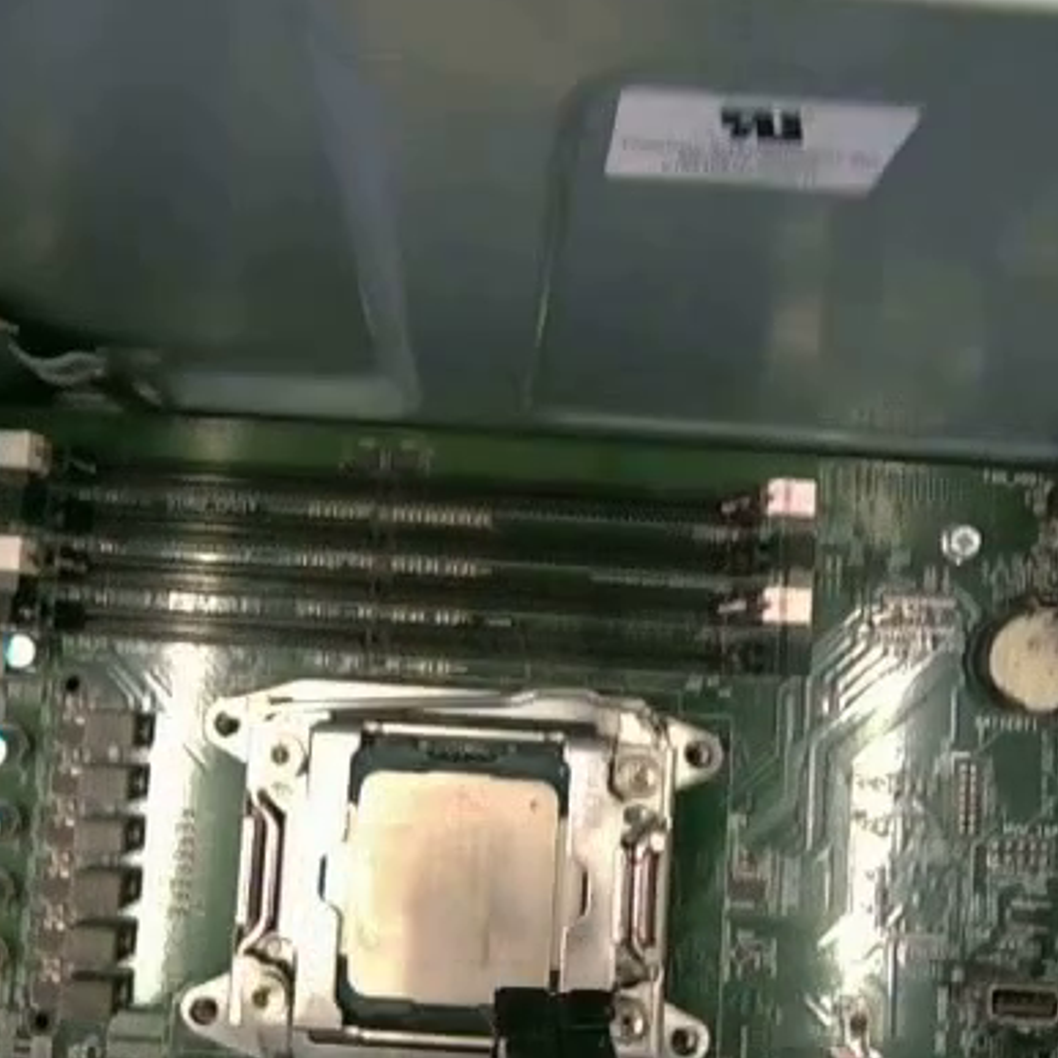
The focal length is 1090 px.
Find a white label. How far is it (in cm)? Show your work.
Pixel: (826, 146)
Edges: (613, 130), (894, 152)
Apparent size = sqrt((894 - 613)^2 + (152 - 130)^2) = 282 px
Physical size ≈ 2.9 cm
Distance = focal length * physical size / apparent size = 1090 * 2.9 / 282 = 11.2 cm
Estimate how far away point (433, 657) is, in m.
0.217
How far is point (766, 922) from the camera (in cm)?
21.4
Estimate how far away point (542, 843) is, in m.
0.207
